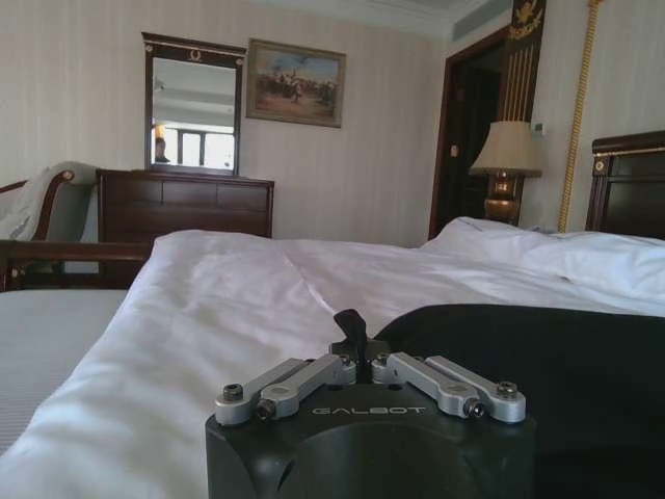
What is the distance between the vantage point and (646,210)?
1932 mm

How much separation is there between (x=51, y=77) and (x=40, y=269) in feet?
4.49

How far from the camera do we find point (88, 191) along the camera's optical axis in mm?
2786

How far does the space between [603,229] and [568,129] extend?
2.173 ft

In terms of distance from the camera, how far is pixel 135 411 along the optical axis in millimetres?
307

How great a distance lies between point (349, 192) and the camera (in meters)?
3.66

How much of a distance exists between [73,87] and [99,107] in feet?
0.67

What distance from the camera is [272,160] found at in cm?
342.5

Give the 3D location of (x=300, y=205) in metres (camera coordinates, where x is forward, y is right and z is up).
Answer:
(3.550, -0.293, 0.435)

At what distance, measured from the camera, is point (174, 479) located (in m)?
0.23

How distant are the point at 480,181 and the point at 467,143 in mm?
361

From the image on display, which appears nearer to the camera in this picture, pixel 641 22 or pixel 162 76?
pixel 641 22

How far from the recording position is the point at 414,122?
146.75 inches

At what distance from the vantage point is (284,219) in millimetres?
3530

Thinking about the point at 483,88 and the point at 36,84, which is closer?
the point at 36,84

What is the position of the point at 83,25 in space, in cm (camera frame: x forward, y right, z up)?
(288.9, -178.5, 163.7)
